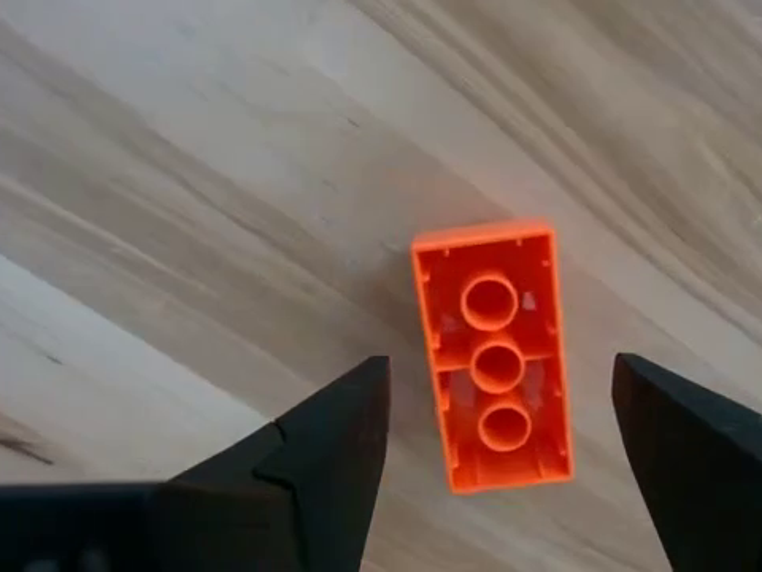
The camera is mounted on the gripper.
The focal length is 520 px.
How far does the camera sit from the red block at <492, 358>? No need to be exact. 5 inches.
